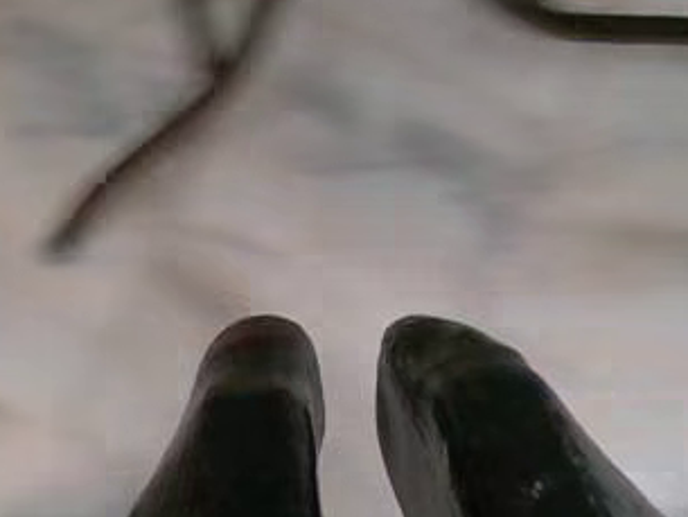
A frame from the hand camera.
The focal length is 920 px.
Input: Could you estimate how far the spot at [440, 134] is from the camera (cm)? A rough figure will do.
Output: ~81 centimeters.
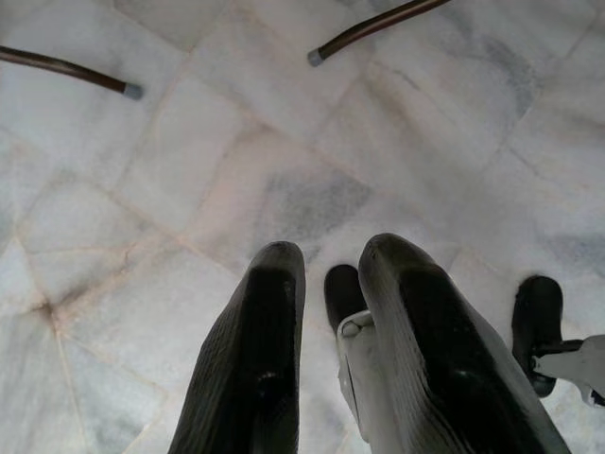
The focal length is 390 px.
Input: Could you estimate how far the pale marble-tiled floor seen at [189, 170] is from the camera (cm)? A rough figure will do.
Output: ~68 centimeters.
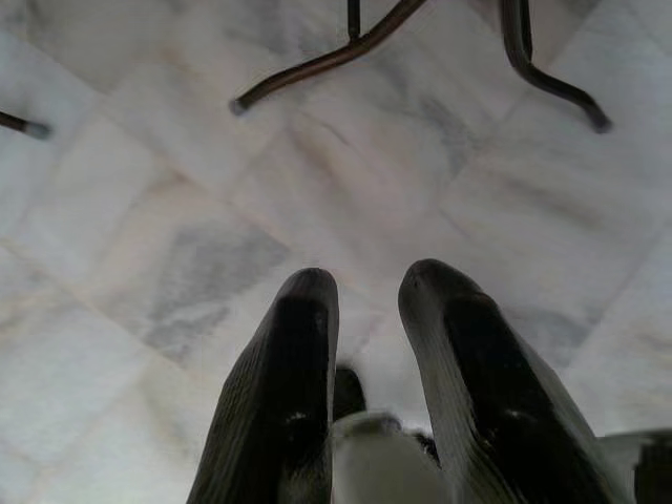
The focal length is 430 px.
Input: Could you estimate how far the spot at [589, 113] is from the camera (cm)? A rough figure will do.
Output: ~76 centimeters.
